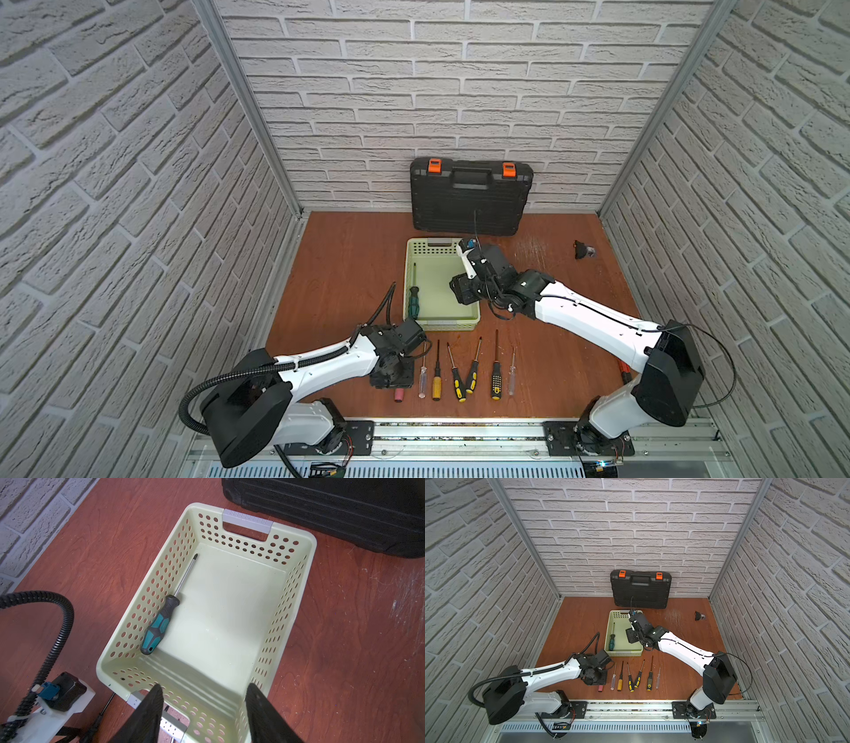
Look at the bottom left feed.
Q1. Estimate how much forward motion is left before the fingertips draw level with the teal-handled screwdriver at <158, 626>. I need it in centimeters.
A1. Approximately 15.4 cm.

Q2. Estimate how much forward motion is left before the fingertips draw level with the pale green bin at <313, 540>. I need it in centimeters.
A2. Approximately 16.3 cm.

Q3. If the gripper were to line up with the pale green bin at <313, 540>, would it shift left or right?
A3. Right.

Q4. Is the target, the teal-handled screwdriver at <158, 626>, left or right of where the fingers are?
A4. Left.

